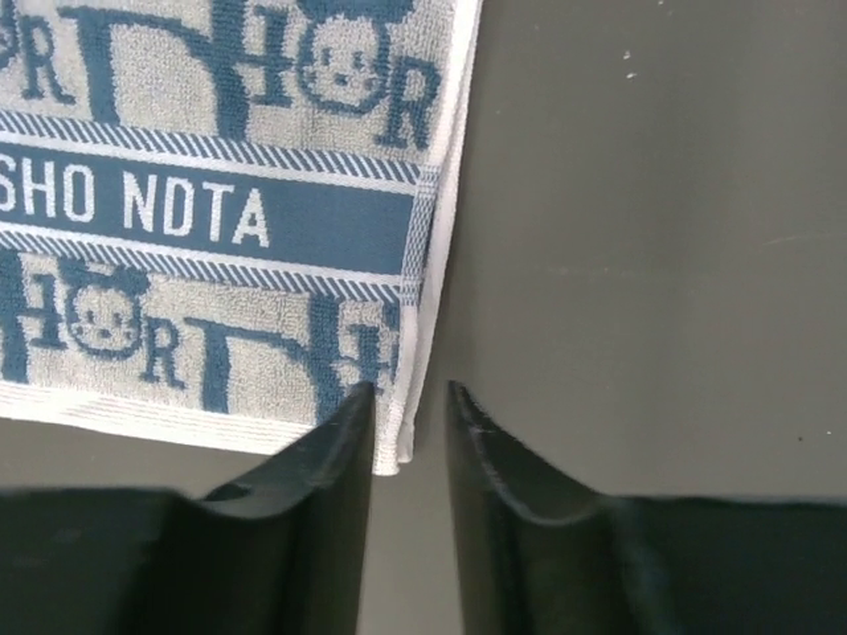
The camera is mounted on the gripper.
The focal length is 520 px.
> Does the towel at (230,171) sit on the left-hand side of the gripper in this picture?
yes
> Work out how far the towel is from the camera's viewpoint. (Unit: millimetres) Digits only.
154
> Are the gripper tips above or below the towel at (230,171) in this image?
below
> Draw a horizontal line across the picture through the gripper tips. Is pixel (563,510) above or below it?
below
